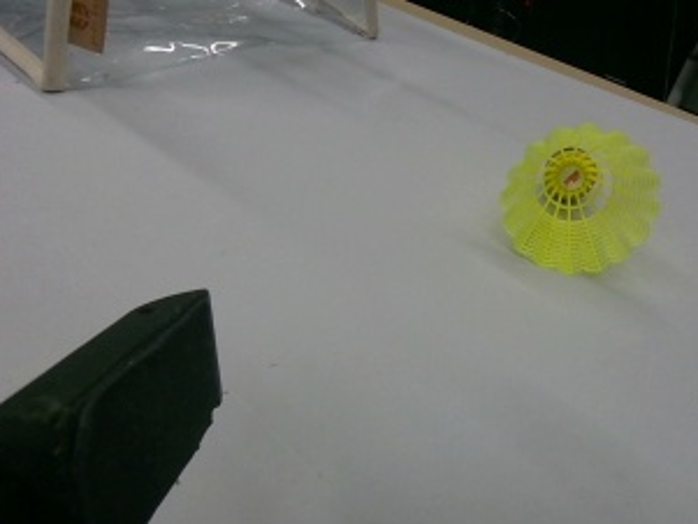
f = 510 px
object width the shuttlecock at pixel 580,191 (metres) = 0.065
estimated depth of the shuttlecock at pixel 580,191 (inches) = 9.6
